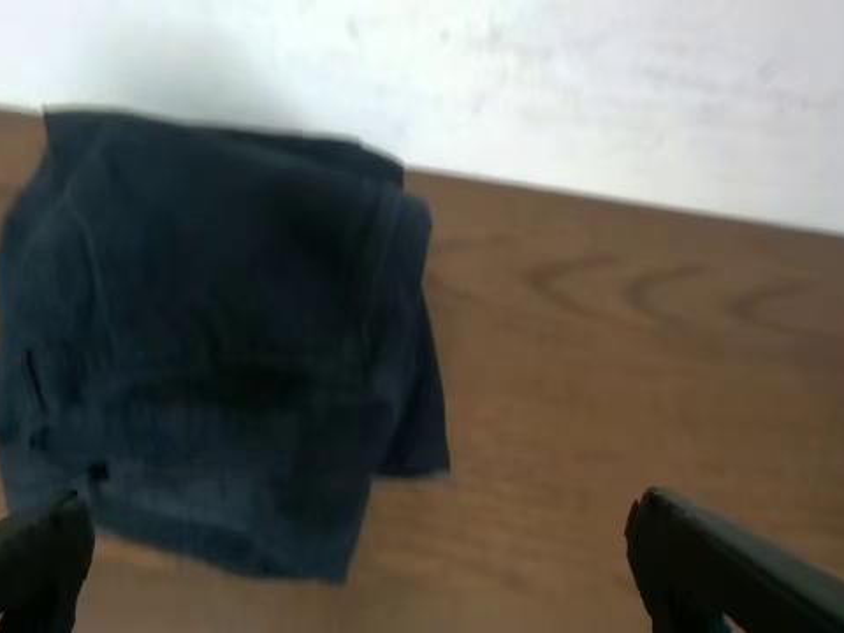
For the fingers to line up with the blue cloth located at x=208, y=392, the hand should shift 9.6 cm to the left.
The fingertips would draw level with the blue cloth located at x=208, y=392 after a forward move of 23.0 cm.
